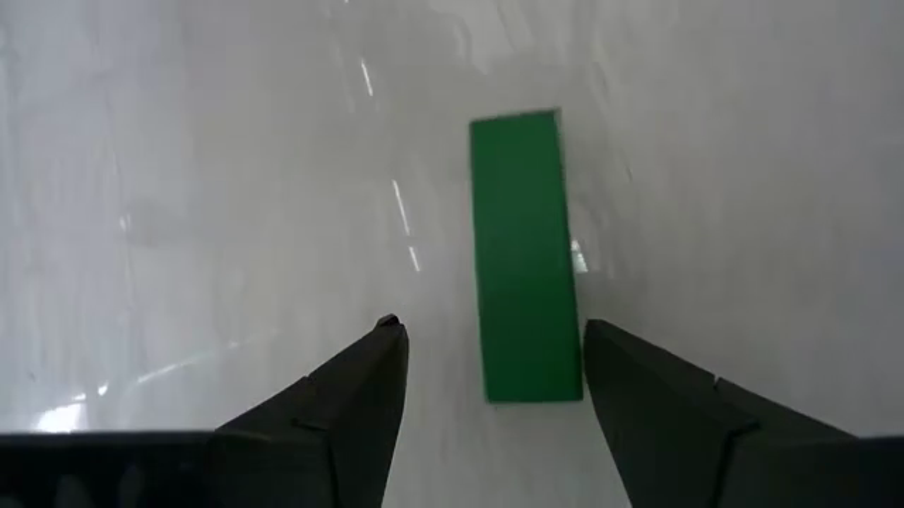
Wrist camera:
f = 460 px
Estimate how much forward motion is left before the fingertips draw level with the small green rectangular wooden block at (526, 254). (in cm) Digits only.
1.2
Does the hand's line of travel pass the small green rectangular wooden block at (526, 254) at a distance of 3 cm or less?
yes
